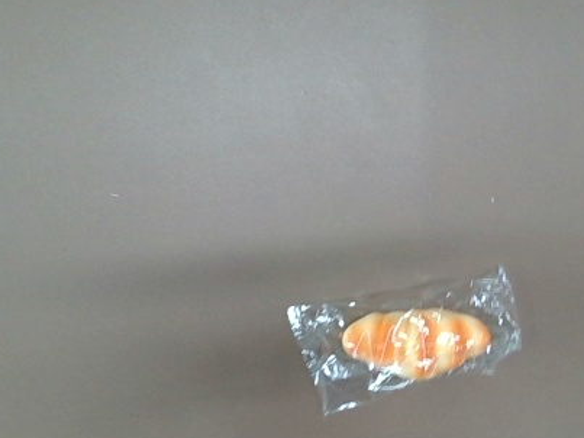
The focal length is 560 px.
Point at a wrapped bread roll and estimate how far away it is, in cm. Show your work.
Position in the image: (413, 341)
Endpoints: (342, 344), (490, 344)
Size in pixels = 490 − 342 = 148 px
True size ≈ 13.7 cm
Depth = focal length × true size / size in pixels = 560 × 13.7 / 148 = 51.8 cm
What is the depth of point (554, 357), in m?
0.546
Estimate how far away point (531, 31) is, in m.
0.490
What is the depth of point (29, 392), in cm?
51.9
